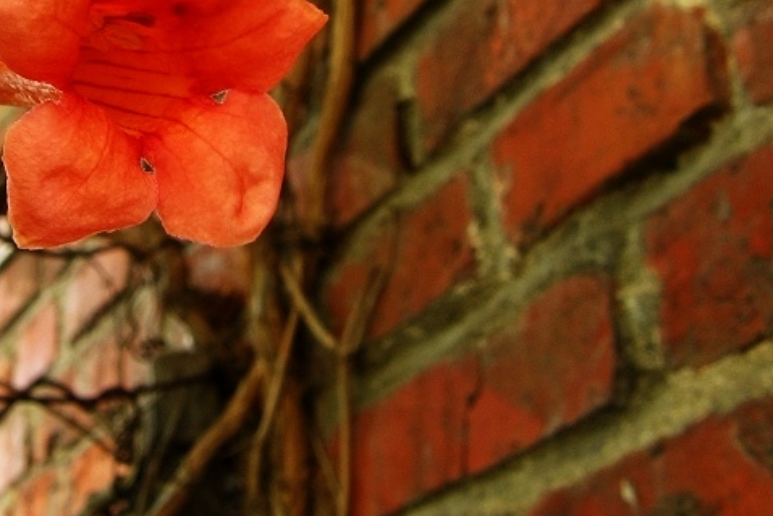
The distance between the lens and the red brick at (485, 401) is 91.9 cm.
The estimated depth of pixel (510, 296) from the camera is 92.2 cm.
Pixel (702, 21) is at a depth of 83.7 cm.
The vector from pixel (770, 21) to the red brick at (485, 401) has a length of 23.9 cm.
